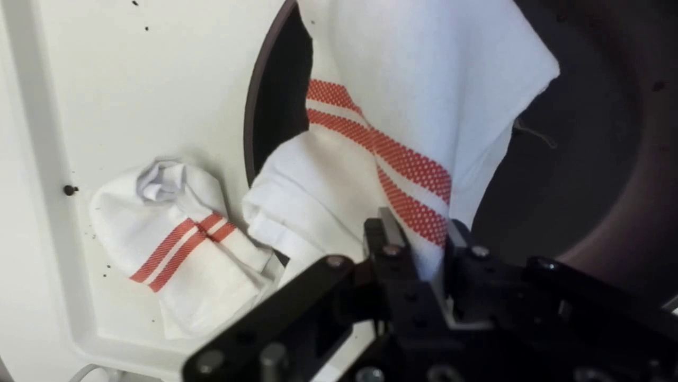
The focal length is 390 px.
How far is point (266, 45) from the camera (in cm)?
25.6
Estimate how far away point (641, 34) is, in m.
0.25
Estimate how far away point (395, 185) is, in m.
0.15
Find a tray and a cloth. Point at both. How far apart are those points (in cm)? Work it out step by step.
Tray: pixel (133, 68), depth ≈ 33.3 cm
Cloth: pixel (175, 245), depth ≈ 32.6 cm
Difference in the image plane ≈ 15.6 cm
Depth difference = 33.3 - 32.6 = 0.7 cm
Distance = sqrt(difference in the image plane^2 + depth difference^2) = sqrt(15.6^2 + 0.7^2) = 15.6 cm
